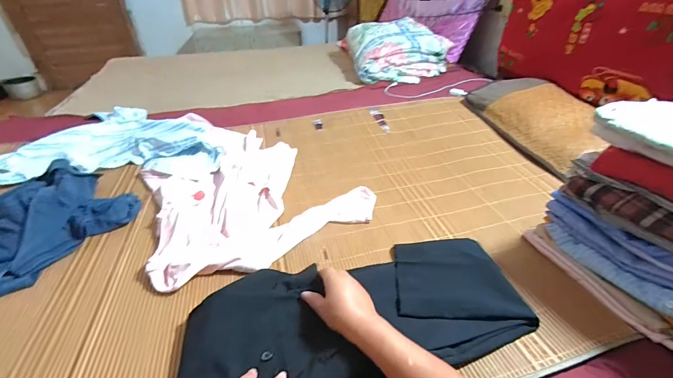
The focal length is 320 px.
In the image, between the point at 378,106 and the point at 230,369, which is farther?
the point at 378,106

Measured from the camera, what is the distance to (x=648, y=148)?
0.464m

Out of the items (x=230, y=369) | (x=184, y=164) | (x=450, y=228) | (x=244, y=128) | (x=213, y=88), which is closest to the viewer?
(x=230, y=369)

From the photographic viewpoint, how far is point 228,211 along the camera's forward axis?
72.7cm

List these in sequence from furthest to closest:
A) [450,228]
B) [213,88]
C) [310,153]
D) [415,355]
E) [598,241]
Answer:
[213,88]
[310,153]
[450,228]
[598,241]
[415,355]

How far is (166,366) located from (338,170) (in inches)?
23.52

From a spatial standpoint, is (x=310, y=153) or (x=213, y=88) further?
(x=213, y=88)

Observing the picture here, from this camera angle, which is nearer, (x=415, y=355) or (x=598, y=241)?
(x=415, y=355)

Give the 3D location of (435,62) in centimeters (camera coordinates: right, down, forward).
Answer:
(45.6, -58.4, 148.0)

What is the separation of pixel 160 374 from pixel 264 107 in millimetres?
1003

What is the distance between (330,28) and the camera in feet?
8.768

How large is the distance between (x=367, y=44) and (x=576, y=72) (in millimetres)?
833

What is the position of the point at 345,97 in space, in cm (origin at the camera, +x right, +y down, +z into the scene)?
(3.8, -38.2, 135.4)

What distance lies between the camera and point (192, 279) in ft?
1.917

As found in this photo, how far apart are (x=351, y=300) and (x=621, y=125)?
0.492 meters

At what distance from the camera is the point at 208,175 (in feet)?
2.824

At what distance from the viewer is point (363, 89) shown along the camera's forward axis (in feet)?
4.676

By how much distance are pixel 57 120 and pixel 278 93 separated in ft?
2.602

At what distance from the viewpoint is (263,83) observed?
1555mm

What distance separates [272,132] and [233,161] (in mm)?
220

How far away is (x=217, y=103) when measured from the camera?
1.443 meters

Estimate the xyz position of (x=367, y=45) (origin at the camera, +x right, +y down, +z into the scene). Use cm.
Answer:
(14.3, -66.3, 149.1)

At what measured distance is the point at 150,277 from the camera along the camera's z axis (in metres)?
0.582
